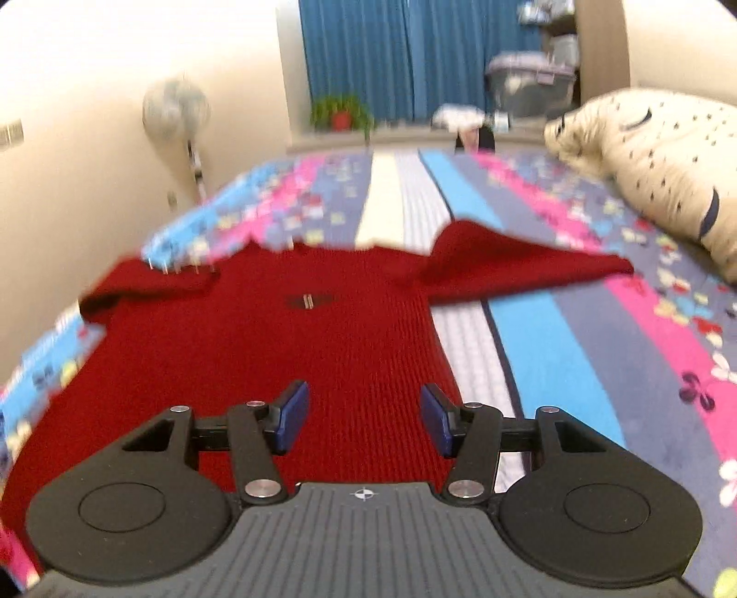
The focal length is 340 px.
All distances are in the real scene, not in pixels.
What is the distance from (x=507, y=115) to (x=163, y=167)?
2.27 metres

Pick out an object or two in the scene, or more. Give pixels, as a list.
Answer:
- cream spotted pillow [668, 166]

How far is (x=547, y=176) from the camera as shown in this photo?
1093 millimetres

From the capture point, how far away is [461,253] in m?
0.50

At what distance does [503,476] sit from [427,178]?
1.02m

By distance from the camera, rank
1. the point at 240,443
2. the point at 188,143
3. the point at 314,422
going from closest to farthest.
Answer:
the point at 240,443, the point at 314,422, the point at 188,143

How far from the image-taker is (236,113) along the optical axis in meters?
1.85

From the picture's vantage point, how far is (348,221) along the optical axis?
0.79 m

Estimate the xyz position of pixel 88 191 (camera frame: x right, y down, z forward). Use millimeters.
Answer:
(-1370, -578, 1229)

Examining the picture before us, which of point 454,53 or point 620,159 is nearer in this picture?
point 620,159

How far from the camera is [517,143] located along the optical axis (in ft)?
6.00

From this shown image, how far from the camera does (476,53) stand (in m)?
2.00

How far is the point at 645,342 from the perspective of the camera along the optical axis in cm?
35.3

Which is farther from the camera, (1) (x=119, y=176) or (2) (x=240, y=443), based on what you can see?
(1) (x=119, y=176)

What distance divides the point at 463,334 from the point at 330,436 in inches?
8.20

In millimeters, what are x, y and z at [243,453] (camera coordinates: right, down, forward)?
(-27, 33, 69)

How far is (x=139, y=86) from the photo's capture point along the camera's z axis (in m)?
1.43

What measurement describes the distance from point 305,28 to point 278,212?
222.8cm
